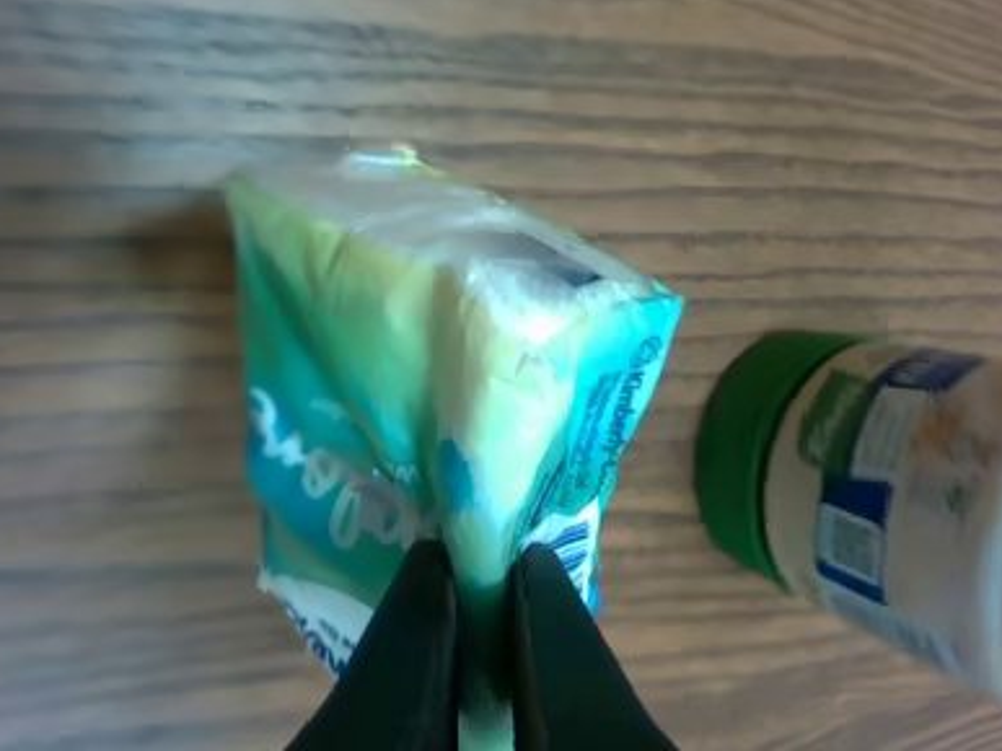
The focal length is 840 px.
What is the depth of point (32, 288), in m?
0.138
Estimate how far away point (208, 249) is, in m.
0.151
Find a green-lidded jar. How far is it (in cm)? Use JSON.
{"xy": [956, 490], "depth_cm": 15.3}
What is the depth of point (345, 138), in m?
0.162
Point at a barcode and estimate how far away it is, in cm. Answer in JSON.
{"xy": [853, 539], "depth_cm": 16.8}
